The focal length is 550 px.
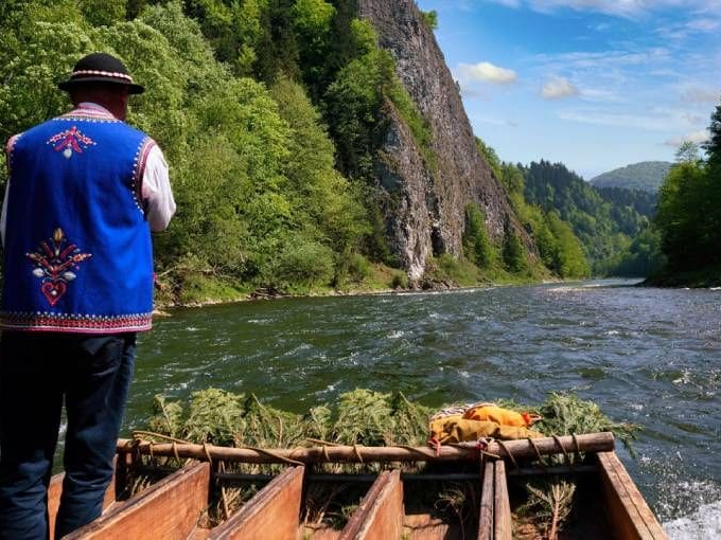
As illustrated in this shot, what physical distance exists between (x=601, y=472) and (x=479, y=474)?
33.9 inches

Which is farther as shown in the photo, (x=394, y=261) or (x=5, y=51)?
(x=394, y=261)

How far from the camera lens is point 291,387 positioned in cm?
982

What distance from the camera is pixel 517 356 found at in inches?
490

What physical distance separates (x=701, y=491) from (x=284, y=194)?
40.9 metres

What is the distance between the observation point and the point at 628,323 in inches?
691

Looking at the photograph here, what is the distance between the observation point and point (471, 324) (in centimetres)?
1874

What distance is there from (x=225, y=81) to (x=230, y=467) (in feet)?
126

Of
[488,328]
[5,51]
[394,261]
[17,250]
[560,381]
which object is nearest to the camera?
[17,250]

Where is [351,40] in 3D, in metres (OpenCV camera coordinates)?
(-1.18, -30.22, 72.15)

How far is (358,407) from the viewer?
501 cm

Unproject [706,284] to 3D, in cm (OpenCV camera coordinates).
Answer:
(2382, 99, 3741)

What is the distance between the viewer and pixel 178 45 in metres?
34.4

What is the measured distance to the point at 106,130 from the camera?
2696 mm

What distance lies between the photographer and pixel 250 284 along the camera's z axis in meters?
35.0

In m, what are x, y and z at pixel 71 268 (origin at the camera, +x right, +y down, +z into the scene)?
(-1.35, -0.01, 2.57)

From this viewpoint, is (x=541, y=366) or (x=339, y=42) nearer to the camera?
(x=541, y=366)

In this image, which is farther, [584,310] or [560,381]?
[584,310]

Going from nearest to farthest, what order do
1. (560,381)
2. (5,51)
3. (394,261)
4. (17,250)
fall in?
(17,250), (560,381), (5,51), (394,261)

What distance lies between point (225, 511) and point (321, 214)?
44.2m

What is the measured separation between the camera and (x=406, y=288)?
5838 cm

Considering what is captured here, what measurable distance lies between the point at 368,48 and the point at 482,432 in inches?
3124

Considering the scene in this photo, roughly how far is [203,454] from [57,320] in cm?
218
